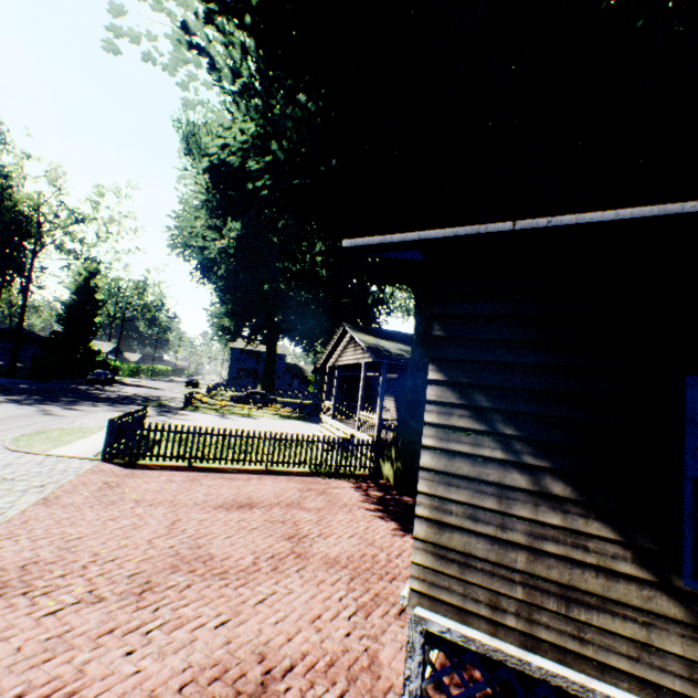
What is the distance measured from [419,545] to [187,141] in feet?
51.0

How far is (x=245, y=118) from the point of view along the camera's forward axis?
978cm

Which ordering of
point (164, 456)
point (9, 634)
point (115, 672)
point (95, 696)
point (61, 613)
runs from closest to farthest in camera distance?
1. point (95, 696)
2. point (115, 672)
3. point (9, 634)
4. point (61, 613)
5. point (164, 456)

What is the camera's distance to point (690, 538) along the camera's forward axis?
8.80 ft

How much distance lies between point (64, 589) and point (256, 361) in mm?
62886

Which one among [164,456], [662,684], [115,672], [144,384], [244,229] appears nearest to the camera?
[662,684]

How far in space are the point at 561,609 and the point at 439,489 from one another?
4.32 feet

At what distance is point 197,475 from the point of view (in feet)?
34.8

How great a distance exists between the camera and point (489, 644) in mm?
3098

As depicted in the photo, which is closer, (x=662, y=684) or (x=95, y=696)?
(x=662, y=684)

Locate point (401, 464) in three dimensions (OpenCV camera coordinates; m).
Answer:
(1.75, 3.86, 11.78)

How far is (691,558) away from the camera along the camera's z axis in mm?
2665

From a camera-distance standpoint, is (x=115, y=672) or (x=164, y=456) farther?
(x=164, y=456)

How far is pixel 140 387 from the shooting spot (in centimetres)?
4652

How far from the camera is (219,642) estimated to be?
4.16 m

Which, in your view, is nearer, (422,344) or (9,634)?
(9,634)

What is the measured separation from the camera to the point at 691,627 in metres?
2.62

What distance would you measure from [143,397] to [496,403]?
119ft

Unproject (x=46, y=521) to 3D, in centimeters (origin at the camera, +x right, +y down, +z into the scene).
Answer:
(-566, 325, 660)

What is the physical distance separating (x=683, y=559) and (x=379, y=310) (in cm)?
4418

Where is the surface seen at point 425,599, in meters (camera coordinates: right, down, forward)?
(0.76, 2.48, 3.50)

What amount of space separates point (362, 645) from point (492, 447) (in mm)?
3133

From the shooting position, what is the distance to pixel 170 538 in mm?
6530
